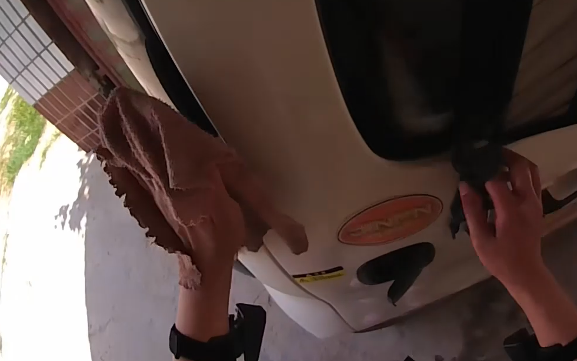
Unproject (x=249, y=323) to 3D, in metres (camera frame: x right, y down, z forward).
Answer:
(-0.047, 0.146, 0.361)

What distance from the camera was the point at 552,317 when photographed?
266mm

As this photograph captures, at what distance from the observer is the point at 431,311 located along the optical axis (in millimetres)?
1275

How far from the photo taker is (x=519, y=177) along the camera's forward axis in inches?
11.81

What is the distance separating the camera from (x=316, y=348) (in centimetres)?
127.1

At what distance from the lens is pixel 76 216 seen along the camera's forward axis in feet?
6.47

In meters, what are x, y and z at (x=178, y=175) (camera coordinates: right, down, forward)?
(-0.070, -0.004, 0.221)

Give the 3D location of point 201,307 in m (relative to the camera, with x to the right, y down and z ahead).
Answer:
(-0.084, 0.111, 0.311)

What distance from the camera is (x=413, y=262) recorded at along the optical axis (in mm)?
535

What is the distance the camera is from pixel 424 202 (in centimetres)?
43.5

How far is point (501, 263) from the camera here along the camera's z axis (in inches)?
11.56

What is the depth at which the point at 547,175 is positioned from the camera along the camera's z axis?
416 millimetres
